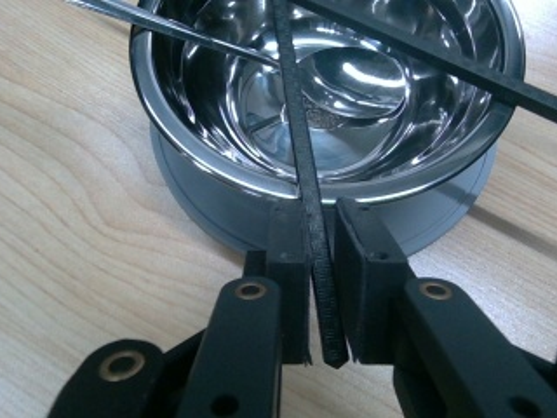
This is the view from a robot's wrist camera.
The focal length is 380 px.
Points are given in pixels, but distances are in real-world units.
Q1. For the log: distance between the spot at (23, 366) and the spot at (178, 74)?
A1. about 0.124 metres

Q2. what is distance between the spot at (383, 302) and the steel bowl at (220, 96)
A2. about 0.122 metres

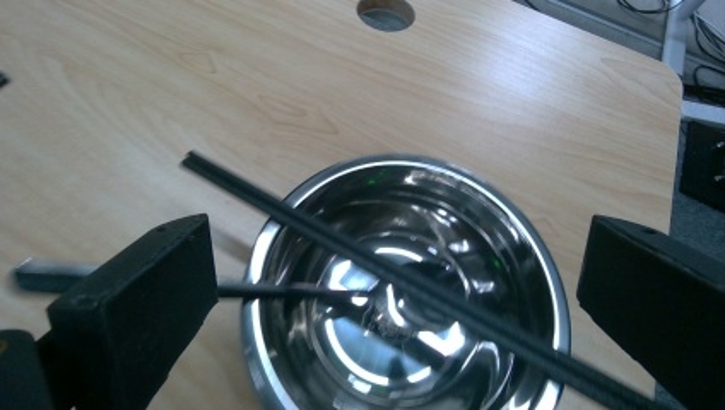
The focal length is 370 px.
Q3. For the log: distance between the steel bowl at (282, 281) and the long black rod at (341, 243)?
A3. about 0.031 metres

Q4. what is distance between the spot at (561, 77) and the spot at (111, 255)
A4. about 0.337 metres

